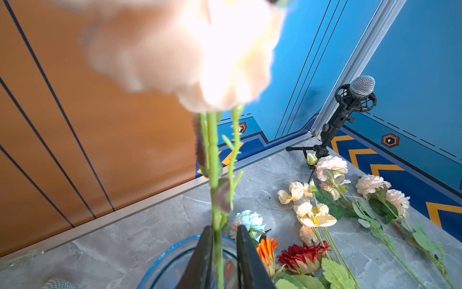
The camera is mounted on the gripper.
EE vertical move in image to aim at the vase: Down
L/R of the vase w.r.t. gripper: Left
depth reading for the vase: 12 cm
